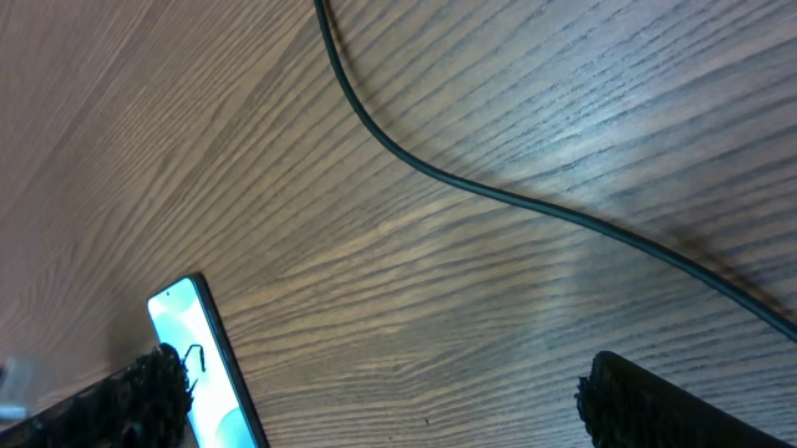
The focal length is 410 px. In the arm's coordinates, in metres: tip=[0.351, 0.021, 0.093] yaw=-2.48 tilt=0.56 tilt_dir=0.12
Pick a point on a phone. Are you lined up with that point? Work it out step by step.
Phone: pixel (183, 312)
Going straight down, the gripper lands at: (503, 268)
Gap right in the image ≈ -0.233 m
Gap up in the image ≈ -0.063 m
Image right, in the arm's axes = (cos(yaw), sin(yaw)) = (cos(-2.48), sin(-2.48)) = (-0.789, -0.614)
Image up, in the arm's axes = (-sin(yaw), cos(yaw)) = (0.614, -0.789)
Move = gap right · image right + gap up · image up = -0.233 · (-0.789, -0.614) + (-0.063) · (0.614, -0.789) = (0.145, 0.193) m
New position = tip + move = (0.351, 0.021) + (0.145, 0.193) = (0.496, 0.214) m
Length of the move = √(0.145² + 0.193²) = 0.241 m
Lined up (within 0.02 m)? 0.241 ≥ 0.02, so no
